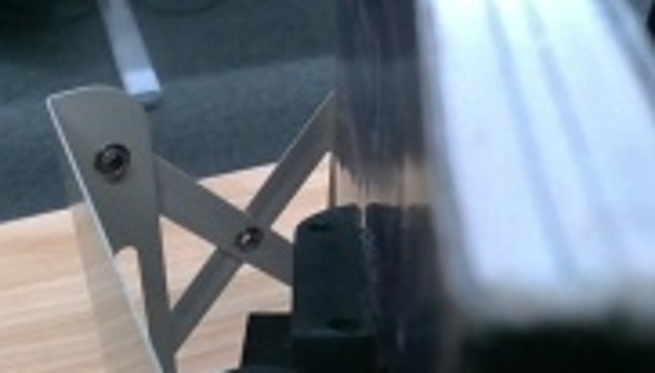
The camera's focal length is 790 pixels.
1. What's the range from the camera to point (240, 103)?
Options: 5 ft | 2 ft | 3 ft
5 ft
2. Depth estimate for point (9, 38), please.
Options: 6 ft | 12 ft
6 ft
3. How far does the camera sit from point (117, 70)?
Options: 5 ft | 10 ft
5 ft
